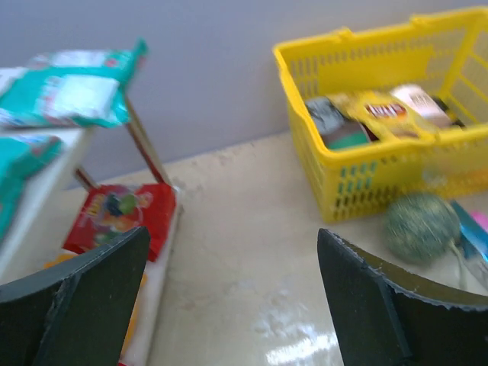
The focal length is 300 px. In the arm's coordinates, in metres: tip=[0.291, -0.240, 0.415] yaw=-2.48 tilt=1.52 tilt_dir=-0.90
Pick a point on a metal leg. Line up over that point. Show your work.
Metal leg: pixel (136, 130)
Spot straight below the gripper: (273, 362)
Error right in the picture ≈ -0.184 m
Error up in the picture ≈ 0.284 m
Picture right, in the arm's axes = (cos(yaw), sin(yaw)) = (cos(-2.48), sin(-2.48)) = (-0.789, -0.614)
Picture up, in the arm's axes = (-sin(yaw), cos(yaw)) = (0.614, -0.789)
Move = error right · picture right + error up · picture up = -0.184 · (-0.789, -0.614) + 0.284 · (0.614, -0.789) = (0.320, -0.111) m
Target = tip + move = (0.291, -0.240) + (0.320, -0.111) = (0.611, -0.351) m
Length of the move = √(0.320² + (-0.111)²) = 0.339 m
Lined up before moving (within 0.02 m)? 0.339 ≥ 0.02, so no
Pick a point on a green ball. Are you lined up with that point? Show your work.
Green ball: pixel (422, 225)
Spot straight below the gripper: (273, 362)
Error right in the picture ≈ 0.247 m
Error up in the picture ≈ 0.165 m
Picture right, in the arm's axes = (cos(yaw), sin(yaw)) = (cos(-2.48), sin(-2.48)) = (-0.789, -0.614)
Picture up, in the arm's axes = (-sin(yaw), cos(yaw)) = (0.614, -0.789)
Move = error right · picture right + error up · picture up = 0.247 · (-0.789, -0.614) + 0.165 · (0.614, -0.789) = (-0.094, -0.282) m
Target = tip + move = (0.291, -0.240) + (-0.094, -0.282) = (0.197, -0.522) m
Length of the move = √((-0.094)² + (-0.282)²) = 0.297 m
Lined up (within 0.02 m)? 0.297 ≥ 0.02, so no
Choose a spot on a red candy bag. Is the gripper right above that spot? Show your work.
Red candy bag: pixel (114, 209)
Spot straight below the gripper: (273, 362)
Error right in the picture ≈ -0.263 m
Error up in the picture ≈ 0.227 m
Picture right, in the arm's axes = (cos(yaw), sin(yaw)) = (cos(-2.48), sin(-2.48)) = (-0.789, -0.614)
Picture up, in the arm's axes = (-sin(yaw), cos(yaw)) = (0.614, -0.789)
Move = error right · picture right + error up · picture up = -0.263 · (-0.789, -0.614) + 0.227 · (0.614, -0.789) = (0.347, -0.018) m
Target = tip + move = (0.291, -0.240) + (0.347, -0.018) = (0.638, -0.258) m
Length of the move = √(0.347² + (-0.018)²) = 0.347 m
Lined up (within 0.02 m)? 0.347 ≥ 0.02, so no
